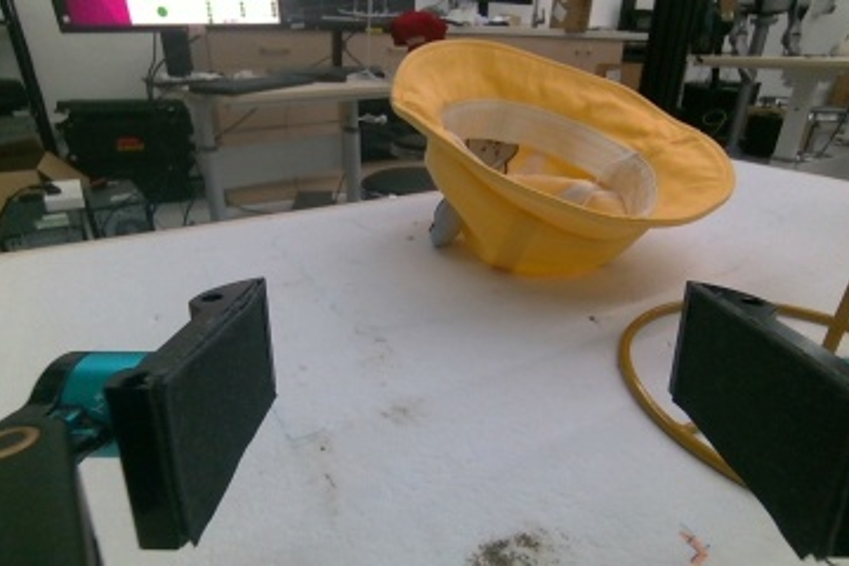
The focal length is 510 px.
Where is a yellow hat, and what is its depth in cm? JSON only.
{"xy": [607, 170], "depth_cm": 37.5}
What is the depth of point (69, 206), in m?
1.33
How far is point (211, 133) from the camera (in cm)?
164.2
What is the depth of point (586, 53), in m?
2.55
